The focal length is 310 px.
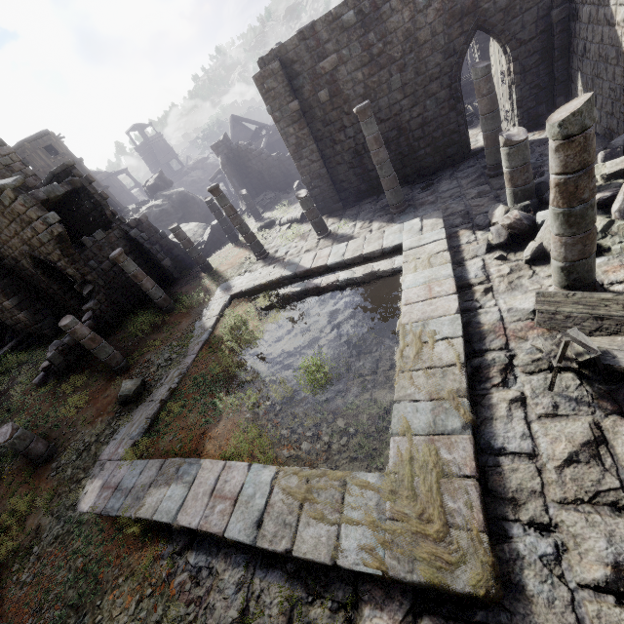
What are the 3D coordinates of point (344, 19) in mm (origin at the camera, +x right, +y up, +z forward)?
(1165, 10420, 11133)

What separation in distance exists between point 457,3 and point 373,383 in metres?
12.7

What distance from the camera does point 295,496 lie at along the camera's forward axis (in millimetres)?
5180

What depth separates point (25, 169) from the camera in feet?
55.1

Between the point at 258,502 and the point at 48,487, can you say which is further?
the point at 48,487

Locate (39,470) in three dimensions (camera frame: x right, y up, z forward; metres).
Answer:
(-8.13, -4.73, 9.30)

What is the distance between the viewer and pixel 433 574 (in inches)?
144

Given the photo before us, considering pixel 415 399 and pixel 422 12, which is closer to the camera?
pixel 415 399

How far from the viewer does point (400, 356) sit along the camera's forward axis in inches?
250

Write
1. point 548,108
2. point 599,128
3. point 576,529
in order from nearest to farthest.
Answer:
point 576,529
point 599,128
point 548,108

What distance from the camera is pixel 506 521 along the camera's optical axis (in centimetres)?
402

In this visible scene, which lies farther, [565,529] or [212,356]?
[212,356]

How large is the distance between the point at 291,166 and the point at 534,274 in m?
21.9

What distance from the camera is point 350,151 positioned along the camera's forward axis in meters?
14.0

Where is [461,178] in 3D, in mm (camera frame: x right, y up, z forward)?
(5674, 5045, 11828)

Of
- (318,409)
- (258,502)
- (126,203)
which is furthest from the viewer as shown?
(126,203)

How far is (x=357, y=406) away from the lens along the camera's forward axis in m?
6.70

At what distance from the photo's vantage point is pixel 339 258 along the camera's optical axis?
10.9m

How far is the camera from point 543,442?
4.43 m

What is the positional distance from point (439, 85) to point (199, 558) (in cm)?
1591

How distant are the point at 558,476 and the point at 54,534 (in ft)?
34.5

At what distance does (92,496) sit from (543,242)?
12.3 metres

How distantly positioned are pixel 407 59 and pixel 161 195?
80.2ft
